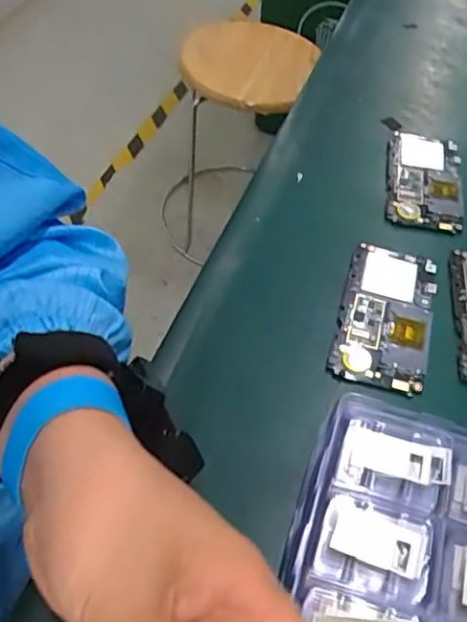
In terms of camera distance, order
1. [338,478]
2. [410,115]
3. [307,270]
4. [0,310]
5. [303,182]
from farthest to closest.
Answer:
[410,115]
[303,182]
[307,270]
[338,478]
[0,310]

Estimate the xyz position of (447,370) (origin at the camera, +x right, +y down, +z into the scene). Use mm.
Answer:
(150, 41, 411)

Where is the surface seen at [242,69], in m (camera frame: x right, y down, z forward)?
(0.017, -0.450, 1.093)

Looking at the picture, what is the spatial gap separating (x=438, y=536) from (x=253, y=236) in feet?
0.88

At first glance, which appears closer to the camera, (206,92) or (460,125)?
(460,125)

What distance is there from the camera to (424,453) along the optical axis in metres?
0.34

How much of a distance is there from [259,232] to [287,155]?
9.9 cm

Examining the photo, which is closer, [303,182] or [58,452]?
[58,452]

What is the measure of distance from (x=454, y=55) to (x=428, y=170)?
0.24 m

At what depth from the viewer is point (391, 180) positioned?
53.1cm

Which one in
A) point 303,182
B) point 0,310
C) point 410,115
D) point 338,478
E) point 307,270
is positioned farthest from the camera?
point 410,115

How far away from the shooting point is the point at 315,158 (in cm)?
54.8

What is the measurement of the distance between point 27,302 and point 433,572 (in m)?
0.24

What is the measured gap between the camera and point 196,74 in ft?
3.55

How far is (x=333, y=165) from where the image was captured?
544 millimetres

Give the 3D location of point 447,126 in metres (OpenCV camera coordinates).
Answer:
(0.217, -0.188, 0.582)

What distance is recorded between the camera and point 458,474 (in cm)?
33.9

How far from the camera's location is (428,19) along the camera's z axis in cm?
71.7

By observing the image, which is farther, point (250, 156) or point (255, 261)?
point (250, 156)

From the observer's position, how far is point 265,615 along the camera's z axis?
0.20 meters

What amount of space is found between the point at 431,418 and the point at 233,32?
3.355ft

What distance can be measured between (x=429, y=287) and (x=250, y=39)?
34.86 inches

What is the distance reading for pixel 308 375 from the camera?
416mm
